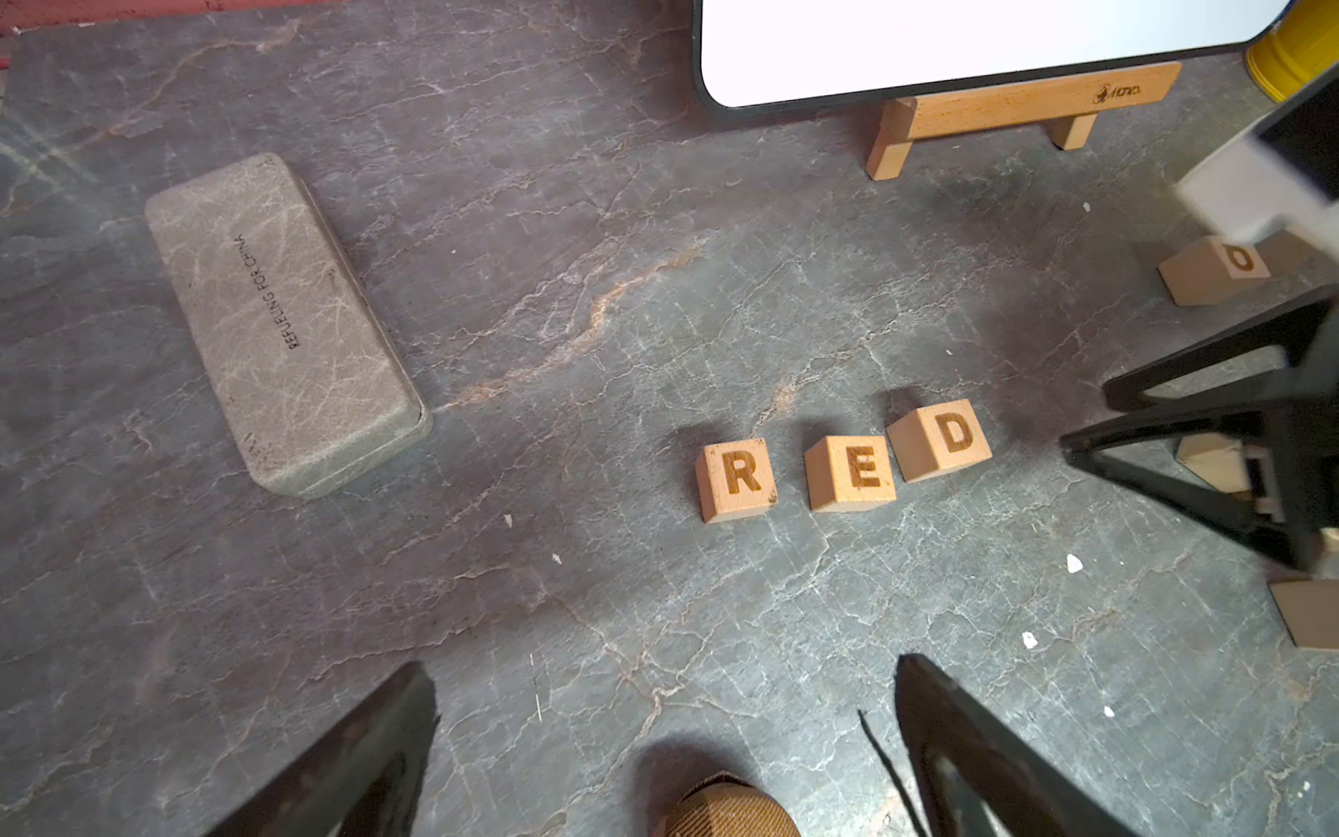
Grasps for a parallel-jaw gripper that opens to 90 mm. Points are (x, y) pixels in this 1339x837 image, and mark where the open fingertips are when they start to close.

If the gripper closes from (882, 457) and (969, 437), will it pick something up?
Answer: Yes

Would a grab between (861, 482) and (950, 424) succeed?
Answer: No

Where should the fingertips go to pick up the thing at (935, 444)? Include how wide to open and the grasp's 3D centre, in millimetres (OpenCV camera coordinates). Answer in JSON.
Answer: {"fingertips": [[904, 396], [953, 502]], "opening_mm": 57, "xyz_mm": [140, 16, 250]}

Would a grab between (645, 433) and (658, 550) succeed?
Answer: No

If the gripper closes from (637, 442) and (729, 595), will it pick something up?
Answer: No

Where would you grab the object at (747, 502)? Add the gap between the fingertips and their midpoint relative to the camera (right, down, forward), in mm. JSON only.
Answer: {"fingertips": [[677, 493], [779, 478]], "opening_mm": 52, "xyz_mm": [32, 33, 233]}

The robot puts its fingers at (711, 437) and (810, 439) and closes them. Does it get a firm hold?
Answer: No

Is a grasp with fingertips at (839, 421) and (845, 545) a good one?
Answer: Yes

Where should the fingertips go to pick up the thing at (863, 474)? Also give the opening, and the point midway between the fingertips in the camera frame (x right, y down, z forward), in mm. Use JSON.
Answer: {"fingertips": [[799, 426], [881, 533]], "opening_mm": 63, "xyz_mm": [89, 30, 240]}

